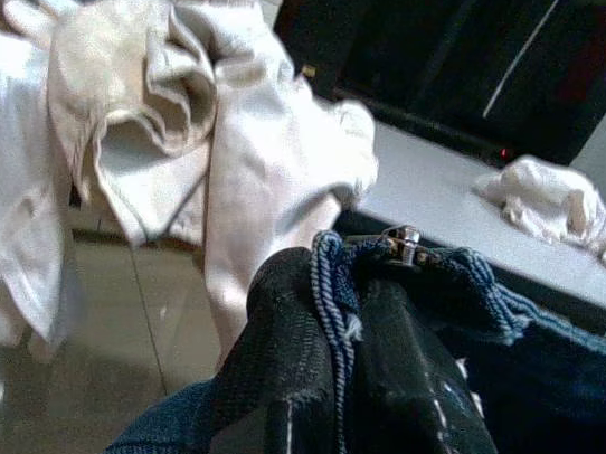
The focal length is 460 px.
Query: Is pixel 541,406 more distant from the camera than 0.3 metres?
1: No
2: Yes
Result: 1
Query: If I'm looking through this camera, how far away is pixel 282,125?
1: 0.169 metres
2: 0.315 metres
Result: 2
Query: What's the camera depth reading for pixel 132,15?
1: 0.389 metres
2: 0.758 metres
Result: 1
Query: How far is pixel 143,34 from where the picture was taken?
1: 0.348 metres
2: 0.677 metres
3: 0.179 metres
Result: 1
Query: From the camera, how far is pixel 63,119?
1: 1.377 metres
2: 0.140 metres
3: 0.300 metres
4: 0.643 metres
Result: 3
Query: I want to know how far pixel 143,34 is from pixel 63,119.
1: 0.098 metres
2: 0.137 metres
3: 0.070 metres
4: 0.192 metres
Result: 1
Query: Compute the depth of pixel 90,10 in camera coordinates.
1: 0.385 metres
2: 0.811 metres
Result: 1
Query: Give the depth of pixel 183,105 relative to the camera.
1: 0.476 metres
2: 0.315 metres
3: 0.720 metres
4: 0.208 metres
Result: 2
